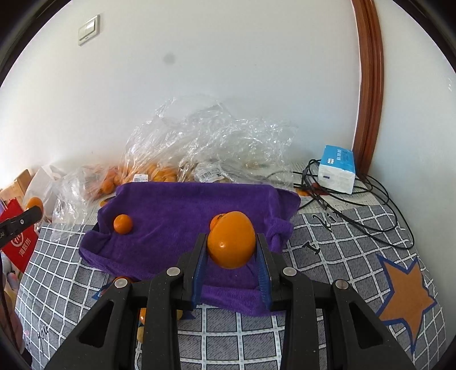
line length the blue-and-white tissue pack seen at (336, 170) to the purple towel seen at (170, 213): 35.4 centimeters
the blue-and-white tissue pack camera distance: 32.6 centimeters
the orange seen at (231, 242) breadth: 3.0 centimeters
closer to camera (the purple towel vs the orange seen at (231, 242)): the orange
